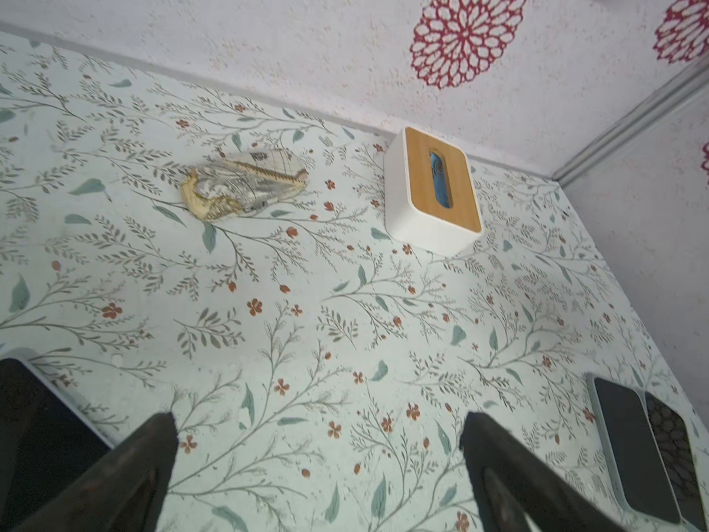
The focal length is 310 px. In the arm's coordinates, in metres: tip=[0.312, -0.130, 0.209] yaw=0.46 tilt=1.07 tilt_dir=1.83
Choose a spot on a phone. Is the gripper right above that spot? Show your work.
Phone: at (1, 446)
Spot straight below the gripper: (232, 456)
Gap right in the image: about -0.152 m
Gap up in the image: about 0.004 m
Image right, in the arm's axes = (cos(yaw), sin(yaw)) = (cos(0.46), sin(0.46)) = (0.896, 0.444)
Image up, in the arm's axes = (-sin(yaw), cos(yaw)) = (-0.444, 0.896)
Move = gap right * image right + gap up * image up = -0.152 * (0.896, 0.444) + 0.004 * (-0.444, 0.896) = (-0.138, -0.064) m
Target = tip + move = (0.312, -0.130) + (-0.138, -0.064) = (0.174, -0.194) m
Distance to move = sqrt((-0.138)^2 + (-0.064)^2) = 0.152 m
Lined up (within 0.02 m)? 0.152 >= 0.02, so no
